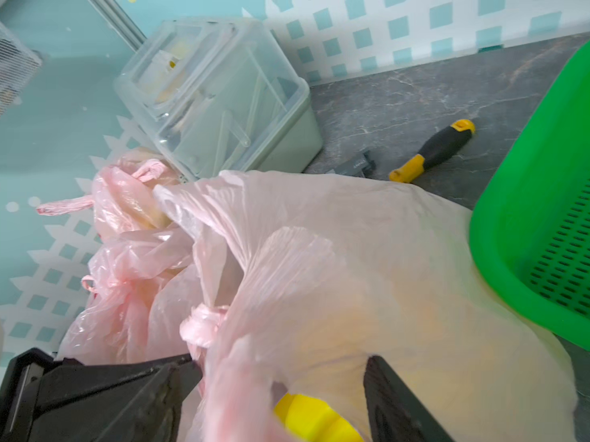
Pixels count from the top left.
How big is the sideways gap from the hand to the basket at (565, 222), and which way, in centimeters? Number only. Positive means left.
Answer: -28.6
In end-effector terms, how much left/right and up/down until the tool tip points at the yellow-and-black screwdriver at (442, 145), in centimeters? Number only. Use signs: + is left and down.
Answer: -21.4, -2.9
Is the gripper going to be short of the basket at (565, 222) even after moving 30 cm in the direction it points?
Answer: no
The yellow-and-black screwdriver at (442, 145): how far in front of the fingers, along the direction the hand points, in centimeters? Number only.
Answer: 28.7
